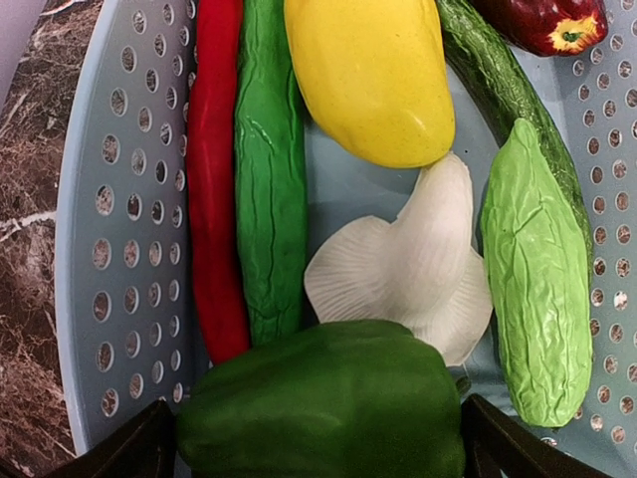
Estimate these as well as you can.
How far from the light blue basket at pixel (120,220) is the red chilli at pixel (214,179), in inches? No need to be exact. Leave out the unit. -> 2
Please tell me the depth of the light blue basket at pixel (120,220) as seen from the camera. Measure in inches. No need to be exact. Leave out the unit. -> 4
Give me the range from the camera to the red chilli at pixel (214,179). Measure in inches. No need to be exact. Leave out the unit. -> 5
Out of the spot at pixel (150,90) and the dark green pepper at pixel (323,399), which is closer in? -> dark green pepper at pixel (323,399)
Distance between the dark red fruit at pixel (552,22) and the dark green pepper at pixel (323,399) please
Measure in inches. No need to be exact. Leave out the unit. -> 6
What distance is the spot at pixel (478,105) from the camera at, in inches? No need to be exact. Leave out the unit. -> 6
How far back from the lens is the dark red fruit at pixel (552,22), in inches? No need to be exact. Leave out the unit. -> 4
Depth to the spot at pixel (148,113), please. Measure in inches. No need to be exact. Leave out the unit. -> 4
